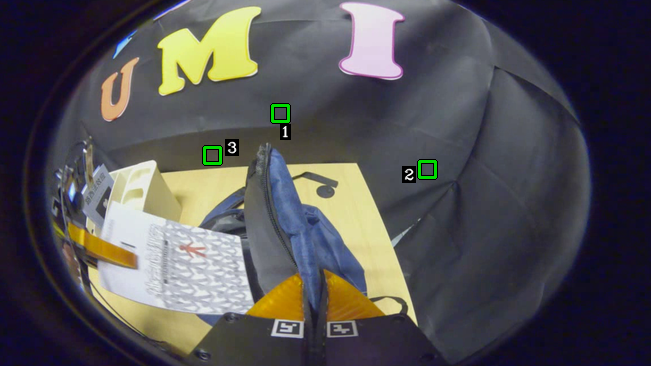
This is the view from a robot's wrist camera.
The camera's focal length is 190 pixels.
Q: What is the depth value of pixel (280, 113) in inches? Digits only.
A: 19.3
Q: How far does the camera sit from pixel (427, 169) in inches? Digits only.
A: 25.5
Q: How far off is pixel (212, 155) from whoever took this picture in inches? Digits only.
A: 22.3
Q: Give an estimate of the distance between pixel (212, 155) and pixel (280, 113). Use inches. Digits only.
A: 11.8
